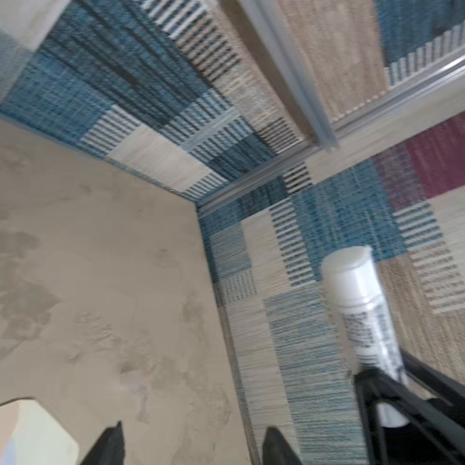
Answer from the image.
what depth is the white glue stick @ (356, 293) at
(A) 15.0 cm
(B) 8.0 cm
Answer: (A)
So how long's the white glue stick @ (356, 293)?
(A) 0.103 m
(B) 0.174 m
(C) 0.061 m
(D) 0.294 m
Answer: (C)
